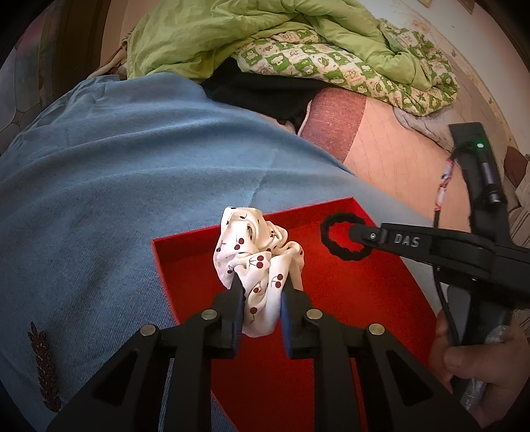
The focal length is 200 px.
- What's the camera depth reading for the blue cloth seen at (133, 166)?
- Roughly 0.185 m.
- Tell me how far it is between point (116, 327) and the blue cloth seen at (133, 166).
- Roughly 0.164 m.
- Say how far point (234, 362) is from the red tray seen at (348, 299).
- Roughly 0.126 m.
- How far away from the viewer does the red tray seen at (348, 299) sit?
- Roughly 0.183 m.
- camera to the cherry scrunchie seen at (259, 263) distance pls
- Roughly 0.108 m.
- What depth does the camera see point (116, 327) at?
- Roughly 0.100 m.
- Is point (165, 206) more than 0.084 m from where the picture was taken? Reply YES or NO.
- YES.
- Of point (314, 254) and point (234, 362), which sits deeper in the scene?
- Point (314, 254).
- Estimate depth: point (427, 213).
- Roughly 0.442 m.
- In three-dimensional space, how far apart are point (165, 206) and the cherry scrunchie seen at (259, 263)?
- Roughly 0.119 m.
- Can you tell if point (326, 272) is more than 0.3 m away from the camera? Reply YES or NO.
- NO.
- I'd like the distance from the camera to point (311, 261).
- Roughly 0.198 m.
